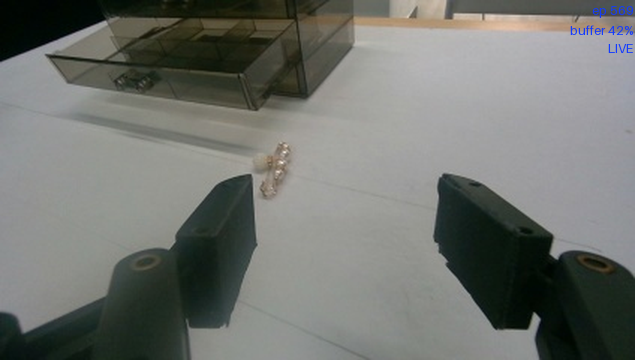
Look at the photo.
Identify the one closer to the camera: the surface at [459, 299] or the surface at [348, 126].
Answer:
The surface at [459, 299]
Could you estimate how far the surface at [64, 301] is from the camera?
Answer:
175 millimeters
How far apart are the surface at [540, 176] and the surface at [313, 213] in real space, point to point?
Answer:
141 millimeters
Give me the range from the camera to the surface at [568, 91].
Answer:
262 millimeters
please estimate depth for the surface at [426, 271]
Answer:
162 millimeters
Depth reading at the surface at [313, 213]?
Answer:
200 millimeters
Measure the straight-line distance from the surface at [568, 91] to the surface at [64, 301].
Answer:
378 millimeters
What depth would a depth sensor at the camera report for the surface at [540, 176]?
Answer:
199 millimeters
